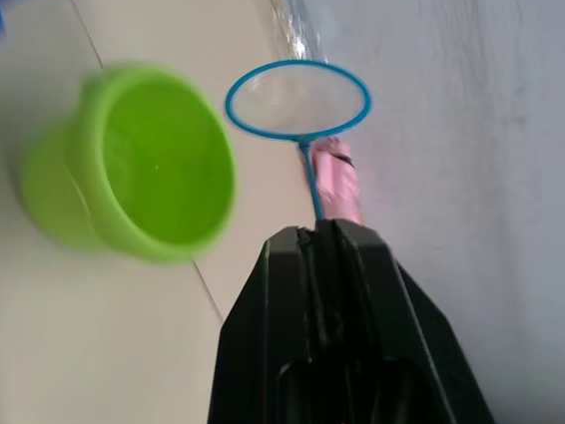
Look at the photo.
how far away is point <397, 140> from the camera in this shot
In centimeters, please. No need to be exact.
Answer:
Roughly 69 cm.
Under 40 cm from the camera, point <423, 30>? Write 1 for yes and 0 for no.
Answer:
0
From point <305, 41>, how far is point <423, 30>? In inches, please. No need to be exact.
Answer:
Roughly 8 in.
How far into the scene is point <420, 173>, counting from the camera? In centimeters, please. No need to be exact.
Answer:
Roughly 70 cm.
